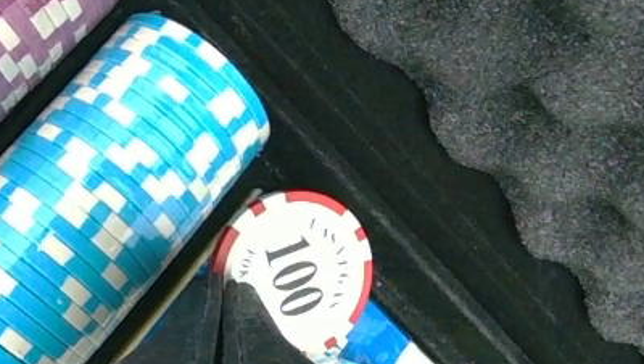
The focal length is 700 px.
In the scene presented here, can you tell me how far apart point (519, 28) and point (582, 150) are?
0.034 metres

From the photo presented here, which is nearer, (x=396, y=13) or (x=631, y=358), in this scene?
(x=396, y=13)

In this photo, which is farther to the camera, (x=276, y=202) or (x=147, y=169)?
(x=276, y=202)

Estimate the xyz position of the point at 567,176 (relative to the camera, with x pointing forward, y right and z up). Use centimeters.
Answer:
(16.3, 5.4, 0.1)

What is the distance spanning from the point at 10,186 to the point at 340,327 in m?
0.081

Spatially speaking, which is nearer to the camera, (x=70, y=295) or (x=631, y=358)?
(x=70, y=295)

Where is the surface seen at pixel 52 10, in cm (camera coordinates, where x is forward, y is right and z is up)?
(12.1, -4.8, 3.1)

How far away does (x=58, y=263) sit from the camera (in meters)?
0.117

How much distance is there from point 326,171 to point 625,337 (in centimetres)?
9.7

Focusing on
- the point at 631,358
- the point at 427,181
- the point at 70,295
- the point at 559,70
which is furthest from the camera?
the point at 631,358

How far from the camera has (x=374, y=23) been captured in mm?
151

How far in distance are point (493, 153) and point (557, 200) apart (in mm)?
19

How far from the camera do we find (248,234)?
0.153m

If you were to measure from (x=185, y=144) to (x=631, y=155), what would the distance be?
93mm

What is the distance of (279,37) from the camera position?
14.8 cm

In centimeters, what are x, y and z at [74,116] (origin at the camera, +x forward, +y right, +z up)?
(12.6, -4.6, 1.2)

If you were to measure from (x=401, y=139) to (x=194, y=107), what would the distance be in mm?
53

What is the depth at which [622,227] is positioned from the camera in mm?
172

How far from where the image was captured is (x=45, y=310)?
0.380 feet

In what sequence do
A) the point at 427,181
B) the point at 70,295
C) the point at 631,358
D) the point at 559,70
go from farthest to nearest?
the point at 631,358 → the point at 427,181 → the point at 559,70 → the point at 70,295

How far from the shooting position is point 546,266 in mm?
184

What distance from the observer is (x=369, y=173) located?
16.0 centimetres

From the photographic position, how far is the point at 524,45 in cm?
14.4
